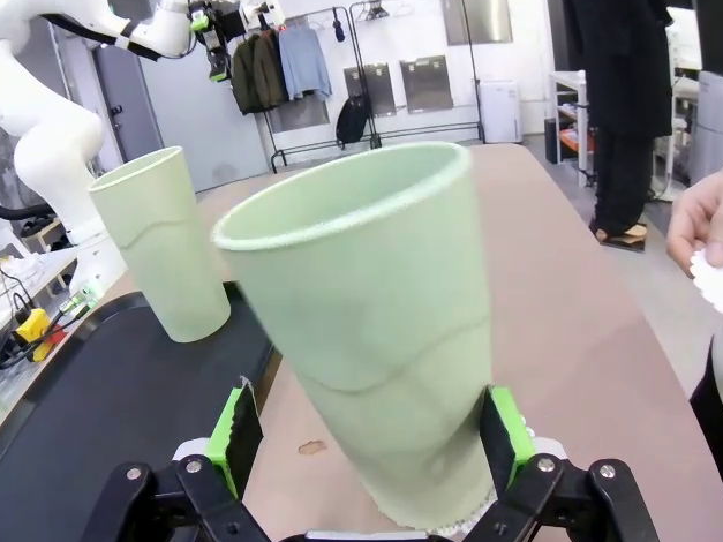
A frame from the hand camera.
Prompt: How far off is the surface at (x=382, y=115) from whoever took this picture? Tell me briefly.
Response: The distance from the camera to the surface at (x=382, y=115) is 148.4 in.

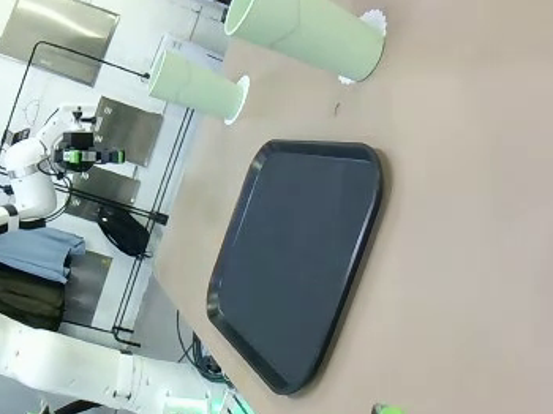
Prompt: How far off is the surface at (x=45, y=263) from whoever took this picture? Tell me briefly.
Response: The distance from the camera to the surface at (x=45, y=263) is 154.6 in.

